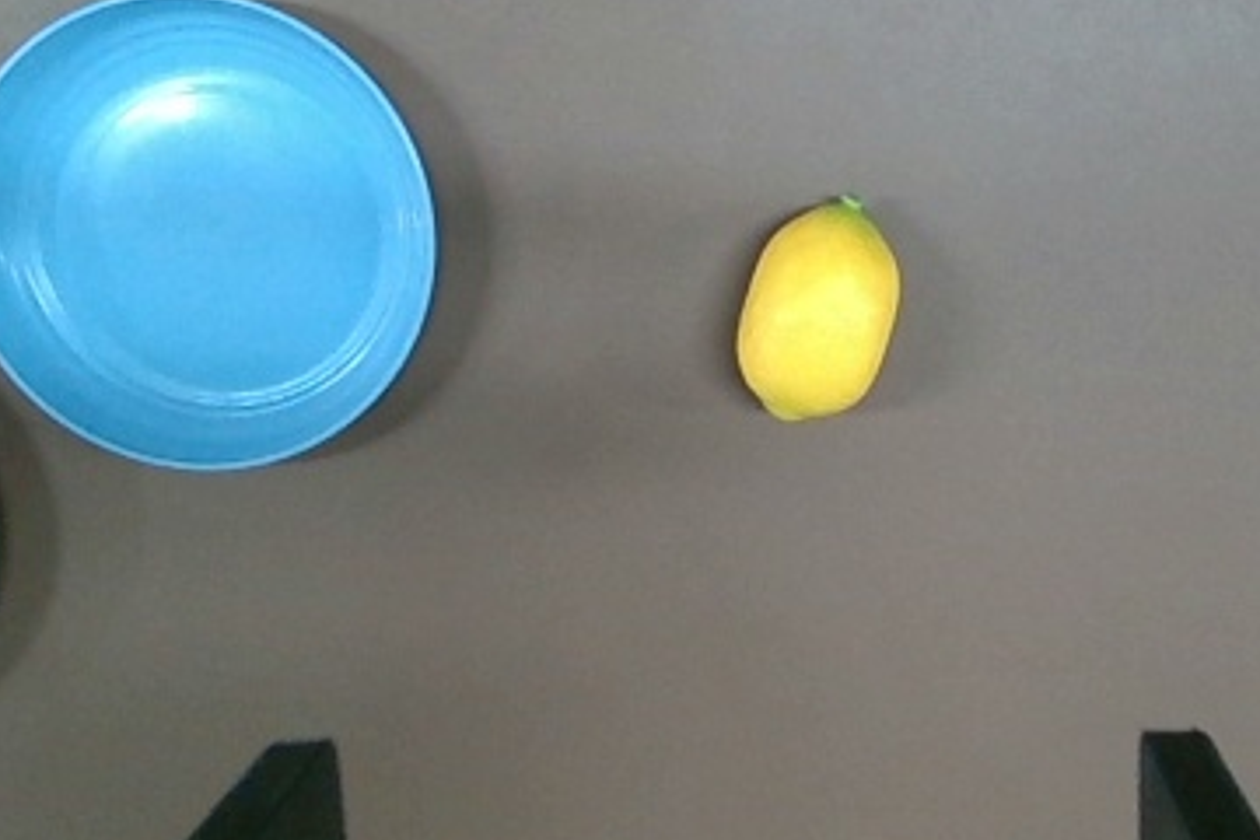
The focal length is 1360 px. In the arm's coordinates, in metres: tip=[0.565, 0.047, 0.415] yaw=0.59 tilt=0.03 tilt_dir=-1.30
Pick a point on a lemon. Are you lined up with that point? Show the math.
Lemon: pixel (820, 292)
Going straight down, the gripper lands at: (805, 280)
Error right in the picture ≈ 0.006 m
Error up in the picture ≈ -0.004 m
Picture right, in the arm's axes = (cos(yaw), sin(yaw)) = (cos(0.59), sin(0.59)) = (0.831, 0.556)
Picture up, in the arm's axes = (-sin(yaw), cos(yaw)) = (-0.556, 0.831)
Move = error right × picture right + error up × picture up = 0.006 × (0.831, 0.556) + (-0.004) × (-0.556, 0.831) = (0.007, 0.000) m
Target = tip + move = (0.565, 0.047) + (0.007, 0.000) = (0.572, 0.047) m
Distance to move = √(0.007² + 0.000²) = 0.007 m
Lined up (within 0.02 m)? 0.007 < 0.02, so yes
